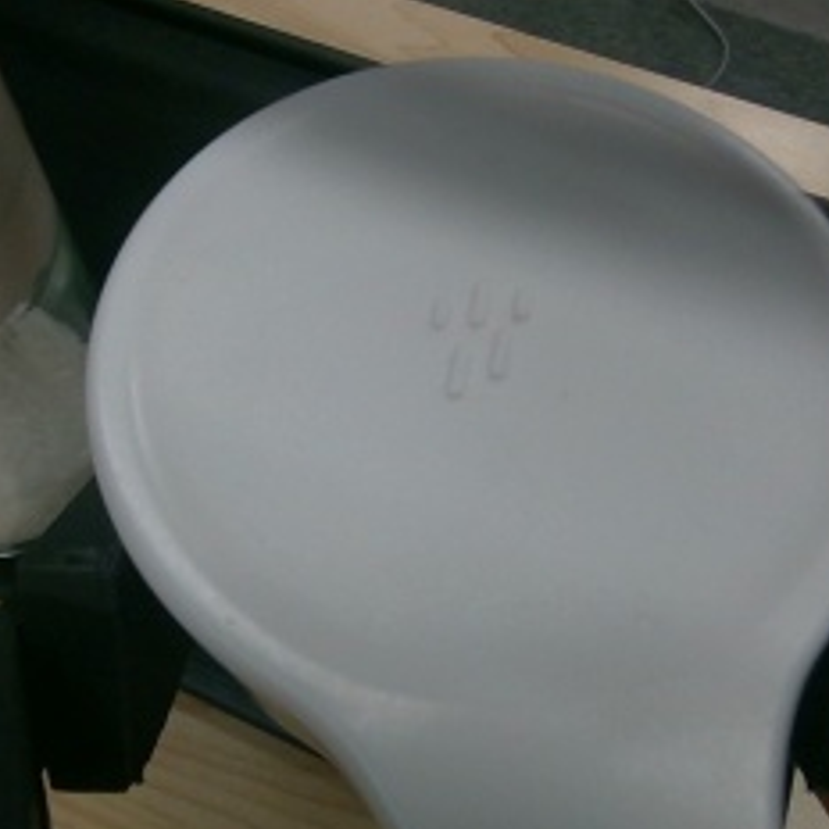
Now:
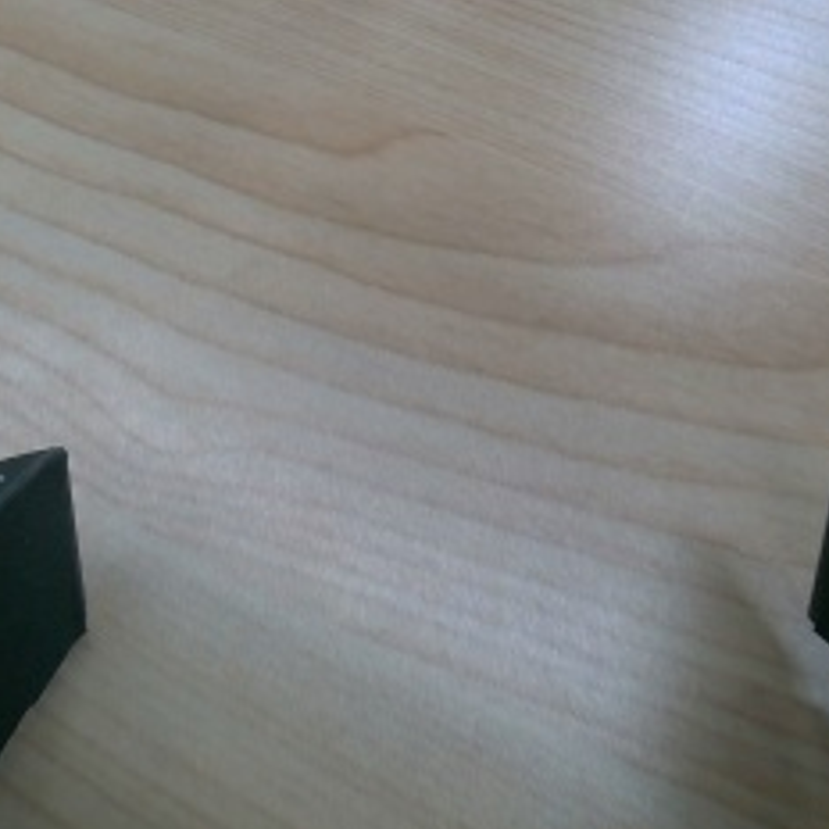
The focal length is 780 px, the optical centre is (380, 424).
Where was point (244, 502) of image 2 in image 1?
out of view
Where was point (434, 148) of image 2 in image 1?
out of view
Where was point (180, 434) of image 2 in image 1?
out of view
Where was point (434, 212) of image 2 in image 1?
out of view
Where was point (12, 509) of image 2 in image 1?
on the gripper
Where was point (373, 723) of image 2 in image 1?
out of view
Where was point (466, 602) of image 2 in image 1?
out of view
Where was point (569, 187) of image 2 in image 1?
out of view
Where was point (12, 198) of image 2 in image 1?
out of view
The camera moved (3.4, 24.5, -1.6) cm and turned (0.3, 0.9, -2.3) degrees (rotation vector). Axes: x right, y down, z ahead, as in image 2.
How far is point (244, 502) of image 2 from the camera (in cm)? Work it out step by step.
Same point in image 1: out of view, so can't triangulate
Depth ≈ 10.6 cm
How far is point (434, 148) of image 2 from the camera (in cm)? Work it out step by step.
Same point in image 1: out of view, so can't triangulate
Depth ≈ 13.7 cm
